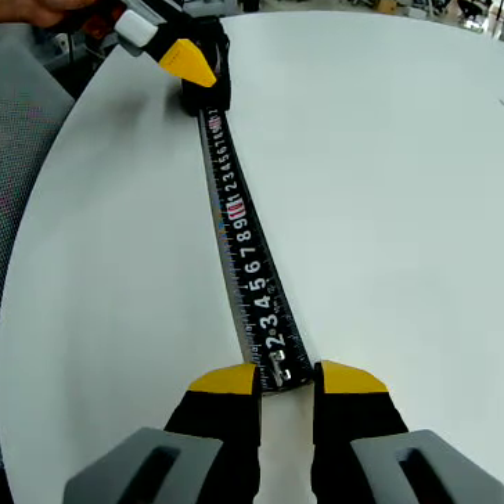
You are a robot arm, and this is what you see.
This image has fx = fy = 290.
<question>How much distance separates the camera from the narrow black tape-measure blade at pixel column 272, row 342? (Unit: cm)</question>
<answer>Approximately 12.1 cm</answer>
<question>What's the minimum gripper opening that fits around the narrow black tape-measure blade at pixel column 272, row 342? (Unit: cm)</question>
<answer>Approximately 2.6 cm</answer>
